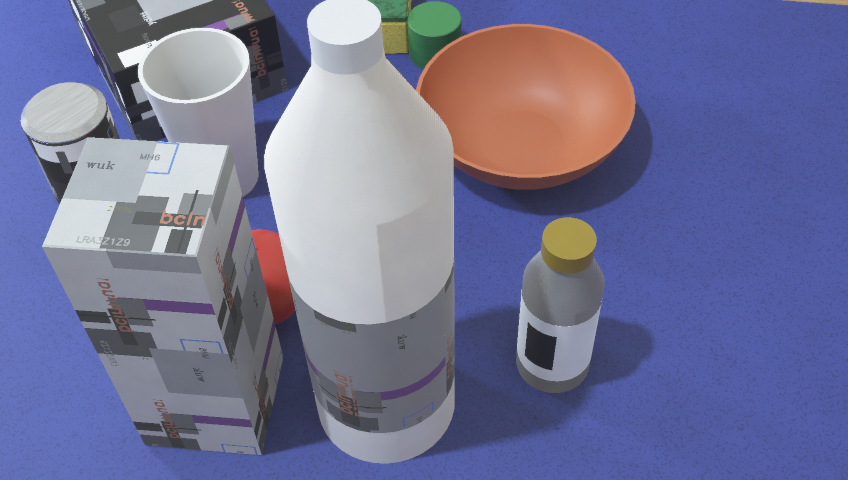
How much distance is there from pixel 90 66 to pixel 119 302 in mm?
411

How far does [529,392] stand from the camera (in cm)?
66.2

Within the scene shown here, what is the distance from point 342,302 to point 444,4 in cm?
41.5

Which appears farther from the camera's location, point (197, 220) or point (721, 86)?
point (721, 86)

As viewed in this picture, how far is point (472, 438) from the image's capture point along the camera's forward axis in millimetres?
643

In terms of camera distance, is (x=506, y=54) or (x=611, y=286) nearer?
(x=611, y=286)

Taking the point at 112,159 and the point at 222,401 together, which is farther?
the point at 222,401

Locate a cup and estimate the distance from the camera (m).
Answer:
[198,76], 0.742 m

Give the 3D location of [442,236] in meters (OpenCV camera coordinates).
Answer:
(0.009, -0.002, 0.493)

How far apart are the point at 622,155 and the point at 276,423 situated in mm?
333

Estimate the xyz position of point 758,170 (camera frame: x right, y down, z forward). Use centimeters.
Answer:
(25.1, -5.2, 77.4)

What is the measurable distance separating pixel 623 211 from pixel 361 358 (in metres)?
0.291

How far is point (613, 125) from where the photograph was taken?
768 millimetres

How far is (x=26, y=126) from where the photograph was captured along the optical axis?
2.087 feet

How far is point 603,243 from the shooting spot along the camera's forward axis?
28.94 inches

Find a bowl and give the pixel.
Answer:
(528,104)

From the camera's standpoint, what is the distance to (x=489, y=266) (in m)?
0.725

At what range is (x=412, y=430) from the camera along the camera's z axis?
60.9 cm

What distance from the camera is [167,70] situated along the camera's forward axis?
72.4 cm
